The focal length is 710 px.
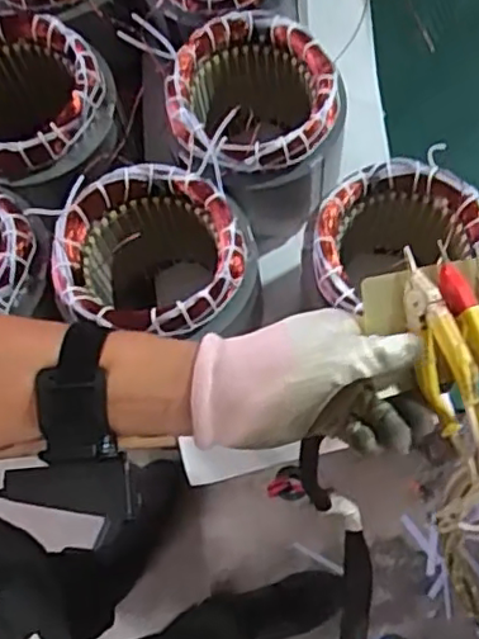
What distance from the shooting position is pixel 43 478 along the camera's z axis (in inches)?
15.87

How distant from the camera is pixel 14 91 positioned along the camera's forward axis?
0.678m

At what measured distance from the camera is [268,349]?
1.330ft

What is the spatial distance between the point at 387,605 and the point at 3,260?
106.0cm

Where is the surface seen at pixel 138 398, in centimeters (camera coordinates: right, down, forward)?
(-5.4, 4.3, 39.5)

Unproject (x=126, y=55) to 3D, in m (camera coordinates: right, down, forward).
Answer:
(-0.109, -0.258, 0.702)

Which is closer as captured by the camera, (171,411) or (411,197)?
(171,411)

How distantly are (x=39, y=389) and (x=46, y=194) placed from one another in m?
0.273

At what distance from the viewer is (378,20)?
76.2cm

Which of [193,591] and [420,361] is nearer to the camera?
[420,361]

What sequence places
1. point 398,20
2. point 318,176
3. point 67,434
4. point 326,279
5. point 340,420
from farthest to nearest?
point 398,20 > point 318,176 > point 326,279 > point 340,420 > point 67,434

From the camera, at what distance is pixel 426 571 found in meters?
1.350

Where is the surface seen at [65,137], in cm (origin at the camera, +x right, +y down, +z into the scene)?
(-14.0, -14.8, 59.3)

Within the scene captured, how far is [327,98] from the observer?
57.3 centimetres

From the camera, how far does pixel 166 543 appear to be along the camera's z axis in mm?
1376

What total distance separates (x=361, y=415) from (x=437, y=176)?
21.2cm

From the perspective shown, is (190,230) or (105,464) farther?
(190,230)

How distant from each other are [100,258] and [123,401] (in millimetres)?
231

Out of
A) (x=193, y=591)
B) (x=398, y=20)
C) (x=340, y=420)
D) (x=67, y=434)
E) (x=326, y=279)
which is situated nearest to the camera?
(x=67, y=434)

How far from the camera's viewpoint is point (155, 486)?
1.381 m

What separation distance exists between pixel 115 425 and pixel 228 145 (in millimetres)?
255

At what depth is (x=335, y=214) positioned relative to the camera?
55.4cm
